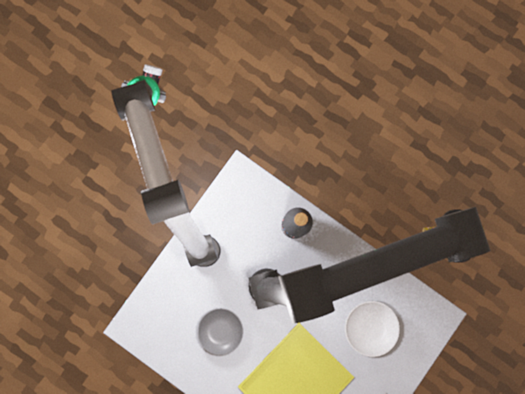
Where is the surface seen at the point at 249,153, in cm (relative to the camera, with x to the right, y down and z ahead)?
(-5.5, -18.5, 261.7)

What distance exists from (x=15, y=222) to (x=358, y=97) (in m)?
1.566

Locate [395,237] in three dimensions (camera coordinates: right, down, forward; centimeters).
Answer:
(56.6, 17.2, 258.4)

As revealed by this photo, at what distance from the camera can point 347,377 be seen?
1.695 meters

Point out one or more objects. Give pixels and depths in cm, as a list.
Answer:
- tray (297, 368): 169.7 cm

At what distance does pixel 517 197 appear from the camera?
2.602 m

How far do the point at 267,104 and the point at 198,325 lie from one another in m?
1.232

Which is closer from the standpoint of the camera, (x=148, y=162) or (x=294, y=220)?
(x=148, y=162)

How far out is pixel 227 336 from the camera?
170.4cm

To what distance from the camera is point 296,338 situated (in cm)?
170.5

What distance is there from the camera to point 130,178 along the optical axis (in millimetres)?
2606

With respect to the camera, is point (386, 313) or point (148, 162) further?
point (386, 313)

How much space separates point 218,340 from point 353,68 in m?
1.449

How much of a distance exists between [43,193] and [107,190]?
0.273 meters

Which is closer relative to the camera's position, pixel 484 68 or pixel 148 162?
pixel 148 162

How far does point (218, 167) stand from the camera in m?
2.612

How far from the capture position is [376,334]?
5.597ft

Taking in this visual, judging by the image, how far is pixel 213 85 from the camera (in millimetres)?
2646
